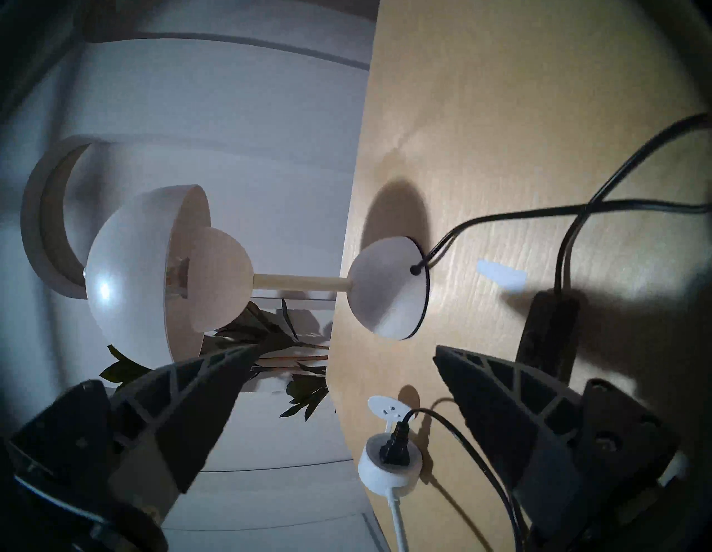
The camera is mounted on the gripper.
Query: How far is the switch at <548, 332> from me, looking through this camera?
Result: 4.9 inches
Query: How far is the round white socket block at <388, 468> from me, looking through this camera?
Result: 8.8 inches
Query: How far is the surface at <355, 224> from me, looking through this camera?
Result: 18.5 inches
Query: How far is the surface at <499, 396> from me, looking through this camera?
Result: 2.8 inches
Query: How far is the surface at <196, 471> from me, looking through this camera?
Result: 2.7 inches
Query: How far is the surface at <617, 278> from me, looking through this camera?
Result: 4.3 inches
